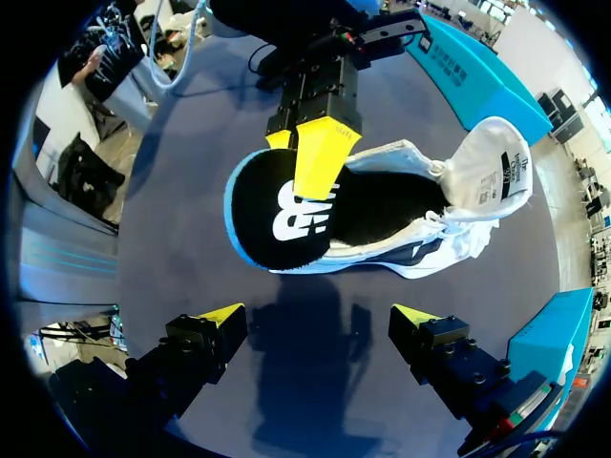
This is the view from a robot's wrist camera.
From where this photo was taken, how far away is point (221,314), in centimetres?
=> I'd estimate 8.6 cm.
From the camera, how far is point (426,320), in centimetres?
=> The camera is 7.5 cm from point (426,320).
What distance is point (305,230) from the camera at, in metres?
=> It's about 0.101 m away.
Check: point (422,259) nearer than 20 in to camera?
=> yes
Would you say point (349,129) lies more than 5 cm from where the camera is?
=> yes
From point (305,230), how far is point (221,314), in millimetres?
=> That's roughly 61 mm.
